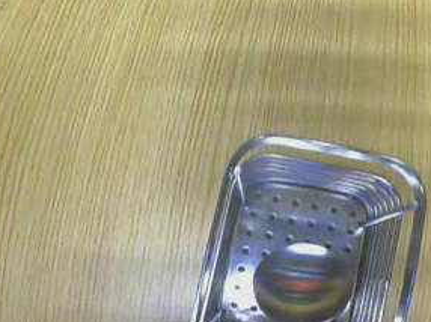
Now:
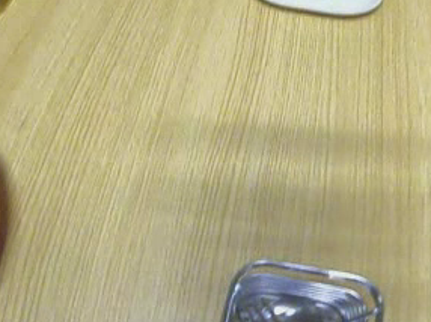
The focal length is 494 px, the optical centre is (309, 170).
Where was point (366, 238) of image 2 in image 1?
[398, 115]
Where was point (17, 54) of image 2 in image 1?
out of view
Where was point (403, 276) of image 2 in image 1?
out of view
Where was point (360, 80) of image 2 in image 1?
out of view
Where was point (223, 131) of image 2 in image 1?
out of view
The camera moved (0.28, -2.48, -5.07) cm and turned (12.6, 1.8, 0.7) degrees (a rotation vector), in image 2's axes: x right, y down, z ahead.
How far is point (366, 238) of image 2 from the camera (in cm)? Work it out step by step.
In image 1: (398, 115)
Lens distortion: too large to triangulate
Depth ≈ 33.5 cm
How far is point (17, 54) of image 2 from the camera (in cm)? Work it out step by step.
In image 1: out of view, so can't triangulate
Depth ≈ 39.6 cm
